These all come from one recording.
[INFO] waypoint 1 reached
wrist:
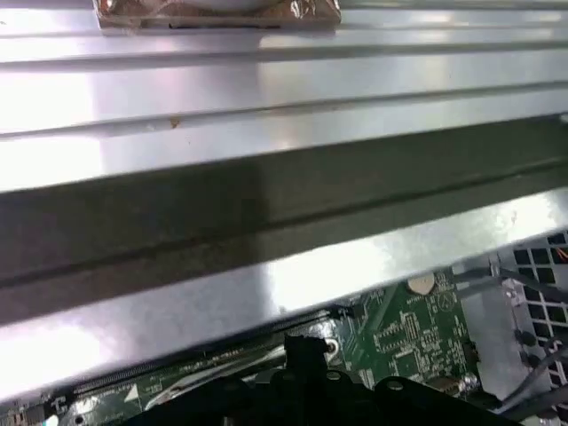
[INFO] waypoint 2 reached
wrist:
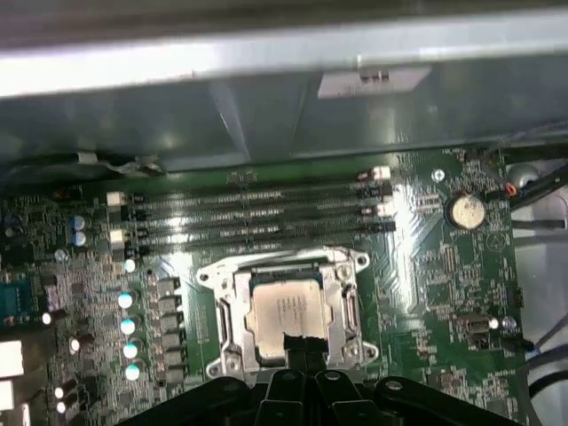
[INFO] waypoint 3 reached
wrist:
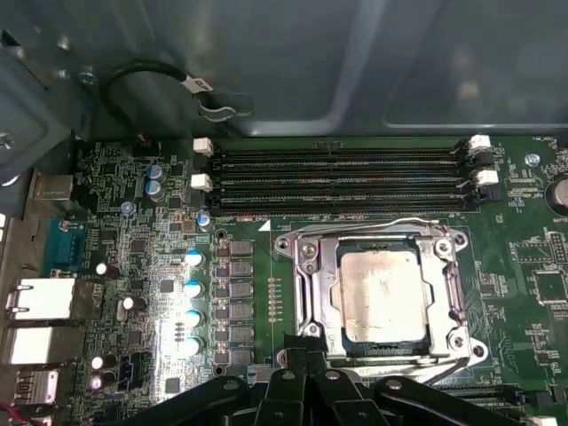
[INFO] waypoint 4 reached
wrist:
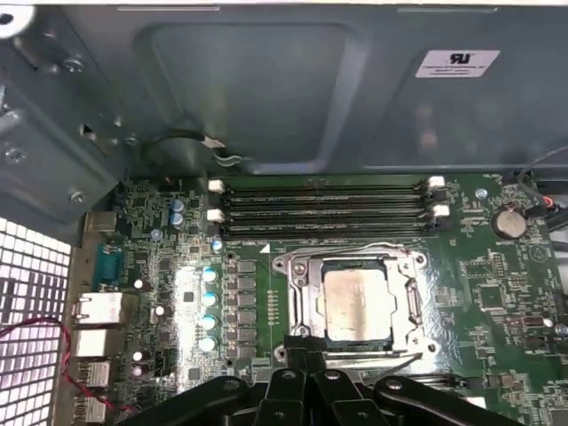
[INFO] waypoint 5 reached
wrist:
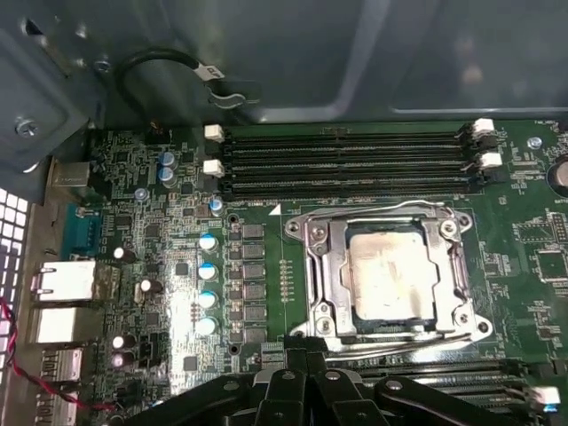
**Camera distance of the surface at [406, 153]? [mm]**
202 millimetres.

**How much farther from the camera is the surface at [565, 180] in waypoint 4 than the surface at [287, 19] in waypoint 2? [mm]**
214 millimetres.

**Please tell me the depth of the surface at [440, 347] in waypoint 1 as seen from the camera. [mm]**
221 millimetres.

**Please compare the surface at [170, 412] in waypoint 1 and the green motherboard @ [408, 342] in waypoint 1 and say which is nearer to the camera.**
The surface at [170, 412] in waypoint 1.

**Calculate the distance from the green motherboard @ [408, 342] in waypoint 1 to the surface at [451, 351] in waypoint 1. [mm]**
33 millimetres.

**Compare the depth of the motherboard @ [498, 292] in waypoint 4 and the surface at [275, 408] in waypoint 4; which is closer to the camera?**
The surface at [275, 408] in waypoint 4.

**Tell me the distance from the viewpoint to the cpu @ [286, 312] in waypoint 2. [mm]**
204 millimetres.

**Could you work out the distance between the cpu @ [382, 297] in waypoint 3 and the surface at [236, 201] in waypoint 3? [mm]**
89 millimetres.

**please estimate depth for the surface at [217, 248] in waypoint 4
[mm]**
228 millimetres.

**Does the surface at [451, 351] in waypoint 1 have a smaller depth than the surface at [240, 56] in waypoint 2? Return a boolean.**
False

